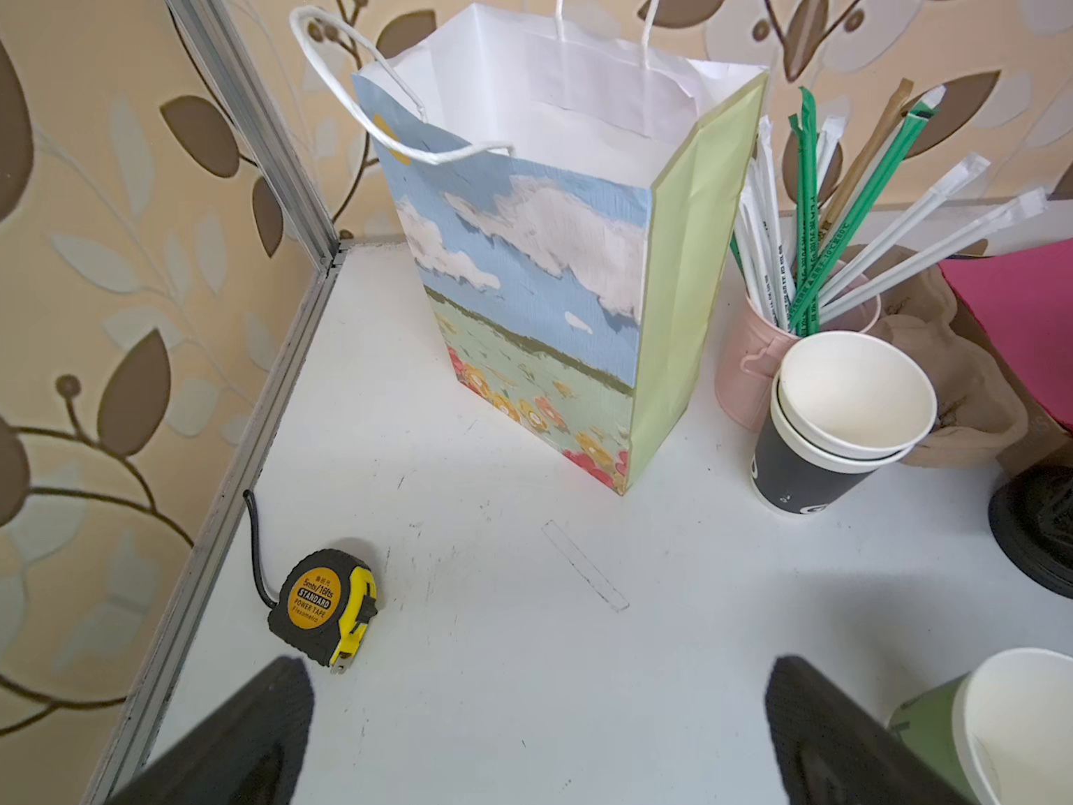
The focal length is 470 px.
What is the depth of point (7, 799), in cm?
31.6
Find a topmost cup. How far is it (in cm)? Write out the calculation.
Position in the image: (856, 394)
Edges: (779, 395), (935, 395)
Size in pixels = 935 − 779 = 156 px
Actual size ≈ 9.1 cm
Distance from the camera = focal length × actual size ÷ size in pixels = 470 × 9.1 ÷ 156 = 27.4 cm
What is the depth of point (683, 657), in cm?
33.7
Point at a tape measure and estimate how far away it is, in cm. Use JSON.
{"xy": [321, 615], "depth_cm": 34.4}
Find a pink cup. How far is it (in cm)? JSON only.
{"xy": [759, 344], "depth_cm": 35.9}
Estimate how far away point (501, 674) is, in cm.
34.3
